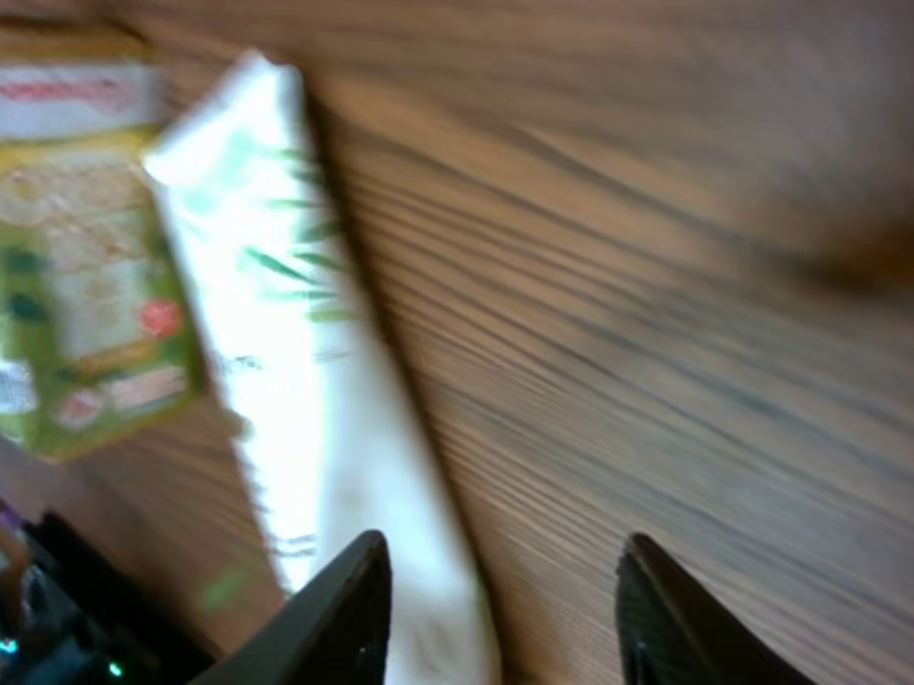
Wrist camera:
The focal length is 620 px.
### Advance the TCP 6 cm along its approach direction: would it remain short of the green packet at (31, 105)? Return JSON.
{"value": true}

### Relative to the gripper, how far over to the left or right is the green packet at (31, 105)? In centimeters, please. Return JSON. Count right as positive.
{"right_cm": -12.3}

